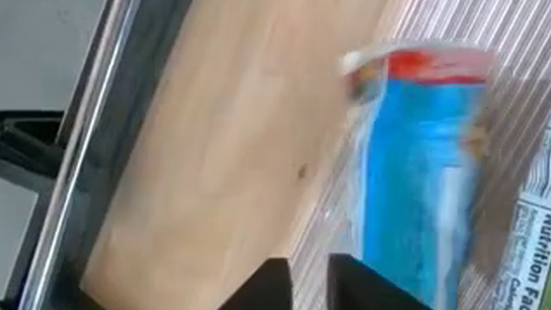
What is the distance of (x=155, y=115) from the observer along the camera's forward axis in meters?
0.226

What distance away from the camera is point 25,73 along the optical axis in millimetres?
1451

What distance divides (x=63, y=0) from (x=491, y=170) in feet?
4.618

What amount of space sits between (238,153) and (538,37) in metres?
0.105

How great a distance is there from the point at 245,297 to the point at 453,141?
0.094 meters

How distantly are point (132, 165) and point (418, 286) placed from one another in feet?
0.418

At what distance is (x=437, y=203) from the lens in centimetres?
15.9

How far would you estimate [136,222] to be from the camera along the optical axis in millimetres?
232

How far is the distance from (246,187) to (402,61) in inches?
3.12

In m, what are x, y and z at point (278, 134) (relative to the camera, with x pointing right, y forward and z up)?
(0.001, 0.205, 0.007)

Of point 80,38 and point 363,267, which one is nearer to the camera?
point 363,267

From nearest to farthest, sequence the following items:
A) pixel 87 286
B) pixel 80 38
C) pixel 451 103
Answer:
pixel 451 103
pixel 87 286
pixel 80 38

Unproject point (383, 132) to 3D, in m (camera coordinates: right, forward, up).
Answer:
(0.030, 0.161, 0.006)

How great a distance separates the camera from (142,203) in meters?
0.230

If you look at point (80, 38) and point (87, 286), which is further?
point (80, 38)

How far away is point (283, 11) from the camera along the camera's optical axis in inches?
7.98

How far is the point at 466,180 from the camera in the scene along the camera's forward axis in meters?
0.160

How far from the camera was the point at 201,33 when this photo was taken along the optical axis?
0.216 metres

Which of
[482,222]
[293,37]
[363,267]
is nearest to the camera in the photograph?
[363,267]

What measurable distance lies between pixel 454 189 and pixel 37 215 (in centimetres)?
16.1

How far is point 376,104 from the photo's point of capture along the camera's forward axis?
163mm

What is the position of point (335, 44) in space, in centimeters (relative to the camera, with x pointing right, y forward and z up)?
(2.0, 19.5, 3.7)

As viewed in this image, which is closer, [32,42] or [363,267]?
[363,267]
